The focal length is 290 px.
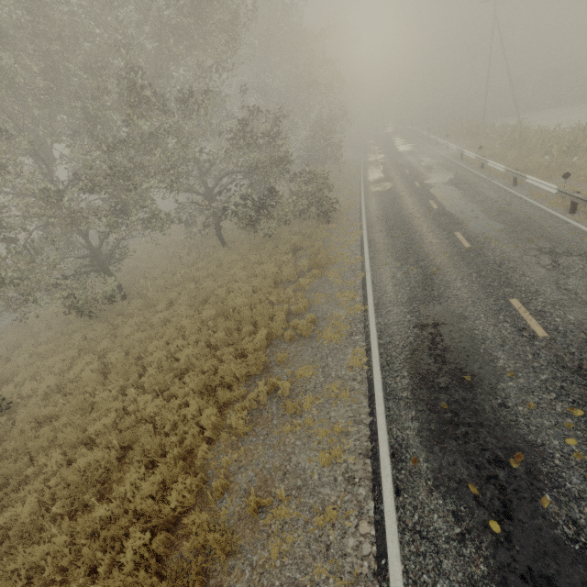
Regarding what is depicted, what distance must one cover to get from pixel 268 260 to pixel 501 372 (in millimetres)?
11519

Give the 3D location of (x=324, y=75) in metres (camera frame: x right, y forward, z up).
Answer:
(2.54, 24.23, 17.99)

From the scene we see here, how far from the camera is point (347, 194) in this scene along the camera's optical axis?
2334 cm

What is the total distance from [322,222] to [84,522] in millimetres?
16768

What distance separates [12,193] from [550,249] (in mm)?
20118

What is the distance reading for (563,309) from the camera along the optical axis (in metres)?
6.99

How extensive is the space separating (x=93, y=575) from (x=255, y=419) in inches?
147

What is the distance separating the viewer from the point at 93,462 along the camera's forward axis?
260 inches

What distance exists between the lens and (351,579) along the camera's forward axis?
162 inches

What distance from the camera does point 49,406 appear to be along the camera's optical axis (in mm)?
9320

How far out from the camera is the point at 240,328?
9.90 meters

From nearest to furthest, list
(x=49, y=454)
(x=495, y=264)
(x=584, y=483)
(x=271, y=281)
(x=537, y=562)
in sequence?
1. (x=537, y=562)
2. (x=584, y=483)
3. (x=49, y=454)
4. (x=495, y=264)
5. (x=271, y=281)

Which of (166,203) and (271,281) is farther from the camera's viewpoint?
(166,203)

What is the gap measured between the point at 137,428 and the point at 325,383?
16.3 feet

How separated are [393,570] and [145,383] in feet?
25.2

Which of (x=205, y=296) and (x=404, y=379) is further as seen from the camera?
(x=205, y=296)

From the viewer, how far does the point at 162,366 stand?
9.77m

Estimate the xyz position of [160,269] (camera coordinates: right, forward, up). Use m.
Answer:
(-8.44, 18.56, 1.54)

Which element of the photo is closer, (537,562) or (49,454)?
(537,562)

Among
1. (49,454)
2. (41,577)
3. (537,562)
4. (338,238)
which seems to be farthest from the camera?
(338,238)

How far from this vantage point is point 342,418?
6348 millimetres

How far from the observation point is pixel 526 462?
454 cm
